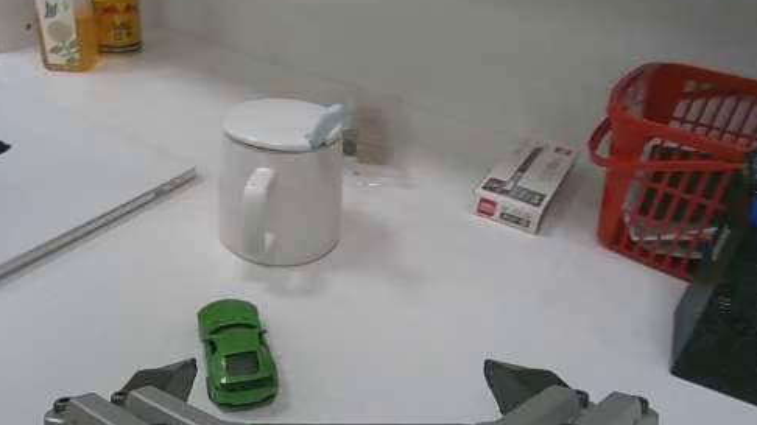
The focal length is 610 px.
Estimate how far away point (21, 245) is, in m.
0.423
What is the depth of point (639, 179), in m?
0.435
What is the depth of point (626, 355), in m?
0.383
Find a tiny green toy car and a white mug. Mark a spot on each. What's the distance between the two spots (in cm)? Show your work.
Tiny green toy car: at (242, 374), depth ~ 32.4 cm
White mug: at (282, 176), depth ~ 39.8 cm
Offset in the image plane ~ 11.3 cm
Depth offset = 39.8 - 32.4 = 7.4 cm
Total distance = sqrt(offset in the image plane**2 + depth offset**2) = sqrt(11.3**2 + 7.4**2) = 13.5 cm
